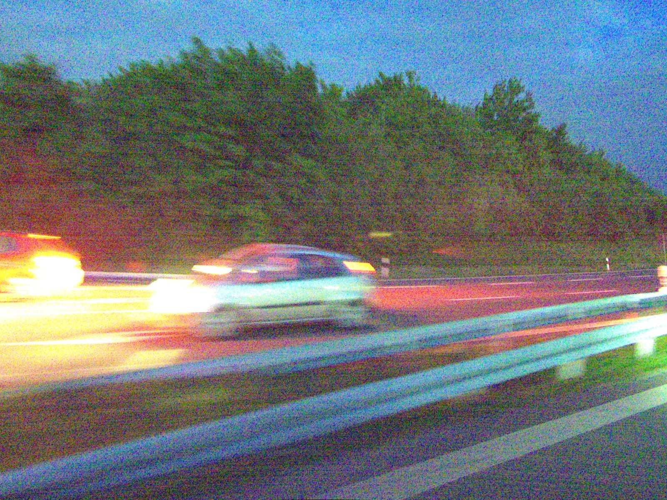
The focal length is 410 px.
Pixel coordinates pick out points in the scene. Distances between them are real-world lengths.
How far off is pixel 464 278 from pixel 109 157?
22410 mm

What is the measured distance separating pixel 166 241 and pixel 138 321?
15962 millimetres

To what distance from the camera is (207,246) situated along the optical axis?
77.8ft

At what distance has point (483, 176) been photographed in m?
38.9

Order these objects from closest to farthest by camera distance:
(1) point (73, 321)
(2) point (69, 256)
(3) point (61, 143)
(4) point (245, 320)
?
(4) point (245, 320), (1) point (73, 321), (2) point (69, 256), (3) point (61, 143)

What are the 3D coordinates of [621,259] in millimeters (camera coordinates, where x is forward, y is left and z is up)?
(37665, -25968, -816)

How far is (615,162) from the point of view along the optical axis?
61946 mm

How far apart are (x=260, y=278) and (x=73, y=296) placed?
602cm

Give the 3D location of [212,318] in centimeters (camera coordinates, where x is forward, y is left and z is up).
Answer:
(622, 186, -100)

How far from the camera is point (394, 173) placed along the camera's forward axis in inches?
1080

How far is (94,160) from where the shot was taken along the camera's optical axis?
71.4 ft

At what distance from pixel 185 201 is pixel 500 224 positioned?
25499mm

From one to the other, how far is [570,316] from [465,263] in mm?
21649

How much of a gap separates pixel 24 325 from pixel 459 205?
26.9 metres

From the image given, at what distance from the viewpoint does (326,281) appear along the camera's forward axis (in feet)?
23.8

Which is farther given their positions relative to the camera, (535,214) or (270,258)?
(535,214)

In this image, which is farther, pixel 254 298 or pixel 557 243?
pixel 557 243

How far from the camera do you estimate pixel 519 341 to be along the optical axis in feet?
23.7

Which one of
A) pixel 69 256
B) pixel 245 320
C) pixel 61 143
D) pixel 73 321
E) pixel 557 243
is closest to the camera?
pixel 245 320

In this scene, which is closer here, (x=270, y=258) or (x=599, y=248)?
(x=270, y=258)

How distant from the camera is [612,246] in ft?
128

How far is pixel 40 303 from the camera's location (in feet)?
28.1

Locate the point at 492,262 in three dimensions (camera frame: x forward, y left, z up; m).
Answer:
(30.06, -11.50, -0.87)
